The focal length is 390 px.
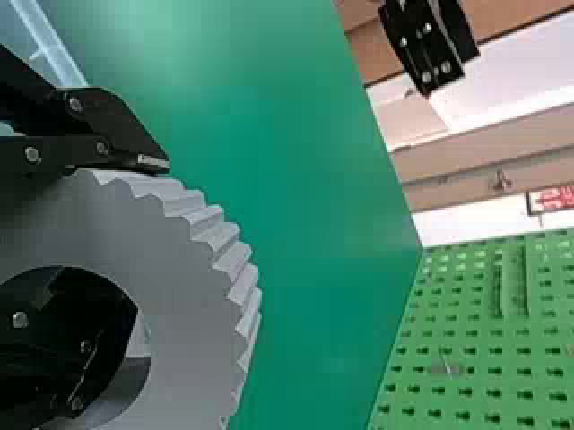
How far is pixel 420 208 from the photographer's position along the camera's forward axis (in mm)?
1668

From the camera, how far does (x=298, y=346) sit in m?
0.609

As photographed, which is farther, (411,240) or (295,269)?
(411,240)

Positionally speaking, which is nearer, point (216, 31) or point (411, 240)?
point (216, 31)

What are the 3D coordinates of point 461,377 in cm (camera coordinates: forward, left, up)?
(70.8, -33.5, -31.2)

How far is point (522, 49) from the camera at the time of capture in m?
2.100

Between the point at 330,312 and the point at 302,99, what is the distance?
0.411 meters

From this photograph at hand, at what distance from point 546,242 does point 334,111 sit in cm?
63.6

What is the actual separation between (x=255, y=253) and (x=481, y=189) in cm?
131.6

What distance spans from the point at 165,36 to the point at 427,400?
741 millimetres

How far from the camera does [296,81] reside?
2.481 feet

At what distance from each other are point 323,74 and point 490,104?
6.408 feet

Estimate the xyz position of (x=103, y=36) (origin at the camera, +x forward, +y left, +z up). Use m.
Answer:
(0.450, 0.202, 0.198)

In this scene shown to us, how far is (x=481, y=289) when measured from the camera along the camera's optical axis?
890mm

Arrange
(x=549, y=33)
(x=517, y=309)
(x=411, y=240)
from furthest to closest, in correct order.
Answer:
(x=549, y=33) > (x=411, y=240) > (x=517, y=309)

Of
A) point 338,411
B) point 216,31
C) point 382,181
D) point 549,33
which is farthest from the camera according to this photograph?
point 549,33

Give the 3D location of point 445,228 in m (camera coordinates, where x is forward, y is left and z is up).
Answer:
(1.419, -0.603, -0.051)

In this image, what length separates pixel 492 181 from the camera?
155.4 cm

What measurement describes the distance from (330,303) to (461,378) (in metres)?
0.295

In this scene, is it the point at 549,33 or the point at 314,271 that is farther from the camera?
the point at 549,33

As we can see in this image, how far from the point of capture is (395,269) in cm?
96.2

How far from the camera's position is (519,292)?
823mm

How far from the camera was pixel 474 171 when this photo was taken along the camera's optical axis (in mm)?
1692
